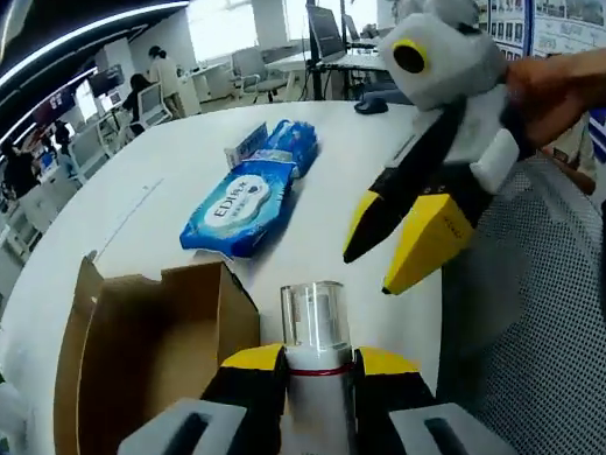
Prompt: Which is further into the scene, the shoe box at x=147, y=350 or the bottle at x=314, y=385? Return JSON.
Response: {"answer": "shoe box"}

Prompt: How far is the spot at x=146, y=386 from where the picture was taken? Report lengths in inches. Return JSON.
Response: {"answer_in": 7.4}

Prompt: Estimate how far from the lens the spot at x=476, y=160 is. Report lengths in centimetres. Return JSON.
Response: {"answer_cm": 8.8}

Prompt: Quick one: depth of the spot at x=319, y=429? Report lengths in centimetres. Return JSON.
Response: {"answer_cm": 7.9}

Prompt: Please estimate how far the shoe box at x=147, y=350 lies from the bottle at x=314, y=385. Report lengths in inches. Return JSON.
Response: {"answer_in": 9.6}

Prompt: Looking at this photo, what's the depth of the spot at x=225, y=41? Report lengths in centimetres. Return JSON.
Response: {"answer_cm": 337.5}

